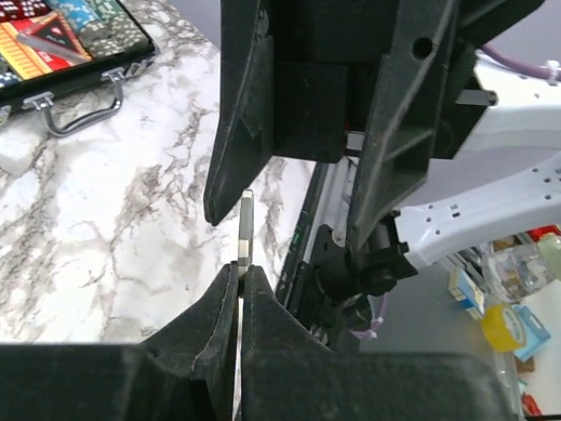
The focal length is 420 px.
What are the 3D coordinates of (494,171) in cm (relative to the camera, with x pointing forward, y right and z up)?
(76.5, 37.8, 6.8)

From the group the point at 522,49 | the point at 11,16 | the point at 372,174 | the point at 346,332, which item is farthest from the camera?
the point at 522,49

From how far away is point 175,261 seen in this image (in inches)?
18.06

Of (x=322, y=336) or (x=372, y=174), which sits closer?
(x=372, y=174)

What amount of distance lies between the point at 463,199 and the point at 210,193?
396mm

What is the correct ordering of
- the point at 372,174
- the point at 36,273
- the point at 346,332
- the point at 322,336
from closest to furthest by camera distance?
the point at 372,174 → the point at 36,273 → the point at 322,336 → the point at 346,332

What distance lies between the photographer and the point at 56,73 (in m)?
0.421

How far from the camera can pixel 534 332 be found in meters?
1.170

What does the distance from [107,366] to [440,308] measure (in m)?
0.847

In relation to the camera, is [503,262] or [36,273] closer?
[36,273]

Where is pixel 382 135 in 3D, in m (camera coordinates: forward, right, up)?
(0.155, 0.036, 0.027)

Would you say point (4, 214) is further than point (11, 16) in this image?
No

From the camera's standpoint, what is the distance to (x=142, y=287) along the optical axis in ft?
1.367

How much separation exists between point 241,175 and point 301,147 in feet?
0.173

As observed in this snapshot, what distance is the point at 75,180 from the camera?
0.421 meters

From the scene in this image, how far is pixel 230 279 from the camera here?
12.5cm

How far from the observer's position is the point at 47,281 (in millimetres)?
357

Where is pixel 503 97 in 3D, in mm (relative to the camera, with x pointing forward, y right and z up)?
(315, 161, 81)

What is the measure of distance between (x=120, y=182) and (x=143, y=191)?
27 mm

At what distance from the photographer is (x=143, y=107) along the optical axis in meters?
0.532

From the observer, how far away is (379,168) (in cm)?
15.4

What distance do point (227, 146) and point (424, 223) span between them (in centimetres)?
38.4
